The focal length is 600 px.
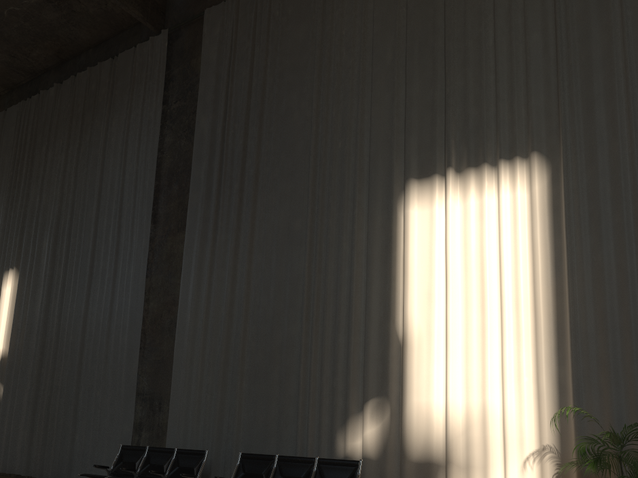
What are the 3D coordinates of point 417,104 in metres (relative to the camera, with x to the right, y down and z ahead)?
(1.32, -1.78, 8.37)

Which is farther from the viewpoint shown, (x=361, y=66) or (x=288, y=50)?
(x=288, y=50)

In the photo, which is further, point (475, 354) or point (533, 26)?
point (533, 26)

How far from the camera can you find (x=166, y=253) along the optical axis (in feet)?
35.0

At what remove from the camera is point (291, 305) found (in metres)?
8.57

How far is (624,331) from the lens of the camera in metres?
6.08

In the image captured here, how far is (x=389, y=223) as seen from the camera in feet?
26.3

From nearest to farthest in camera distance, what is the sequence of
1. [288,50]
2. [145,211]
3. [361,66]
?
[361,66] → [288,50] → [145,211]

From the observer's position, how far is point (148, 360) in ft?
33.4

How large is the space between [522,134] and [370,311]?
2.84m

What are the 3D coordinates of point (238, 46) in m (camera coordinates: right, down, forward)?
(-1.38, -3.27, 10.83)

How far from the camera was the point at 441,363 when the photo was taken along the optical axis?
710cm

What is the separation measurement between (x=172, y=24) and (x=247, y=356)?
7183 millimetres

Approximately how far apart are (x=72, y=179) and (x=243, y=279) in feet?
18.6

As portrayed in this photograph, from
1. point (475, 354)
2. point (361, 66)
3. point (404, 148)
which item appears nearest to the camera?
point (475, 354)

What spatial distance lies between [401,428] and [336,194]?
11.3 ft

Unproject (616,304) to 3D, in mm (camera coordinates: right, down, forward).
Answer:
(3100, 682, 6204)

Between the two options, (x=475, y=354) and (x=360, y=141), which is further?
(x=360, y=141)

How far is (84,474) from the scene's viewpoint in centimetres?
799

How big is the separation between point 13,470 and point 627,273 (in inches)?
446

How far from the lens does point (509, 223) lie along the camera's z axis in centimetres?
715

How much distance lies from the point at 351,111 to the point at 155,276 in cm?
454

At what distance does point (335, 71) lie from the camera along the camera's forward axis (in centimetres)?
935
